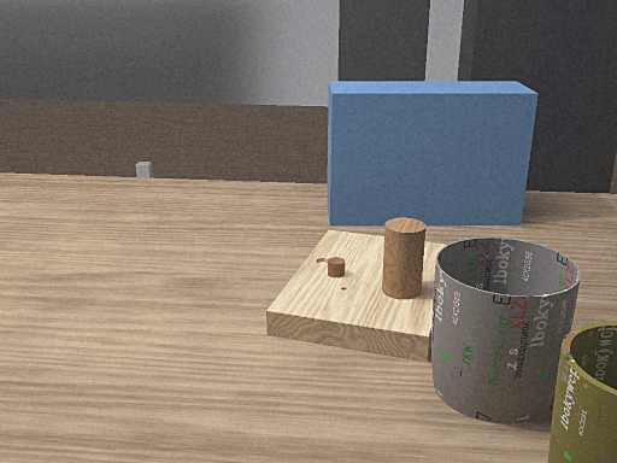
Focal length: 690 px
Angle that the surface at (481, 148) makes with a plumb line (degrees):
0
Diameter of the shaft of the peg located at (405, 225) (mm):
30
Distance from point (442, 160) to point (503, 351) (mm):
329
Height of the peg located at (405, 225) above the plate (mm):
55
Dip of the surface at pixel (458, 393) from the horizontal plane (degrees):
83
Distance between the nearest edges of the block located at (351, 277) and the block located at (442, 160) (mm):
61
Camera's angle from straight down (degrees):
68
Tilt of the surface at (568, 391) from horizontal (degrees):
89
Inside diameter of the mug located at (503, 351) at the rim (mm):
83
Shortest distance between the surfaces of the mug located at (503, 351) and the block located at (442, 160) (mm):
204
